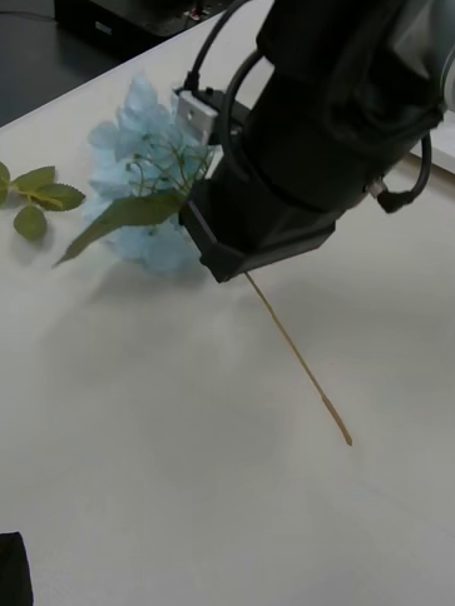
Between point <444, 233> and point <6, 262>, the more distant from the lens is point <444, 233>.
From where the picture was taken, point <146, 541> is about 31.3 centimetres away.
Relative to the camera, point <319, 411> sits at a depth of 39.6 centimetres.
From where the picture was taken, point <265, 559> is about 31.9 centimetres away.
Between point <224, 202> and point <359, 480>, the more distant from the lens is point <359, 480>.
